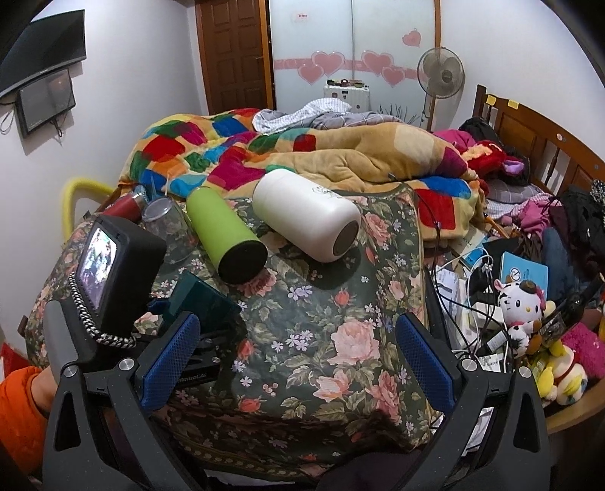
The spot at pixel (103,322) lies at roughly 0.088 m from the camera.
In this photo, of the spot at pixel (233,195) and the spot at pixel (416,226), the one closer to the camera is the spot at pixel (416,226).
The spot at pixel (297,54) has a depth from the camera of 1.506 m.
